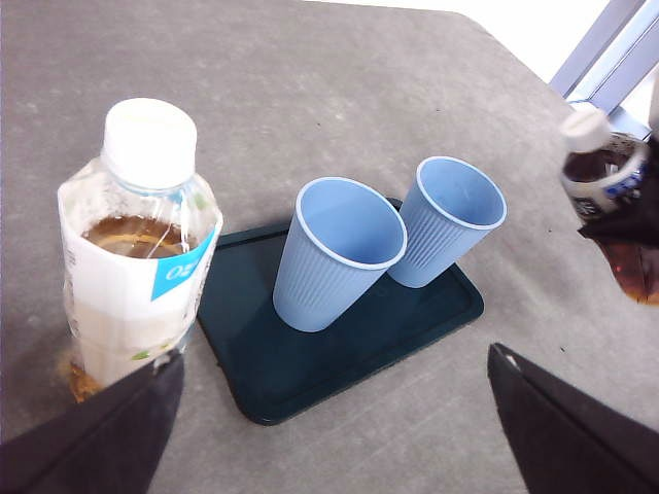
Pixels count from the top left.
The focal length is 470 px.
Operator: Ranking the spot at [457, 292] and the spot at [140, 413] by distance from the camera, which comes out farther? Answer in a sentence.
Robot: The spot at [457, 292] is the more distant one.
Operator: Find the real distance, not the image one, between the spot at [440, 258] and the spot at [393, 92]. A rough figure will do. Tell me briefly.
Robot: Around 0.37 m, point to point.
Operator: How far does the spot at [297, 104] lie from the point of view of this shot? A rough figure will do. Answer in a sentence.
Robot: The depth is 0.58 m.
Operator: Given the spot at [393, 92] and the spot at [310, 288], return the one farther from the camera. Answer in a sentence.
Robot: The spot at [393, 92] is further away.
Operator: I'm trying to figure out if the spot at [440, 258] or the spot at [540, 199] is closer to the camera. Which? Tell me briefly.
Robot: The spot at [440, 258], it seems.
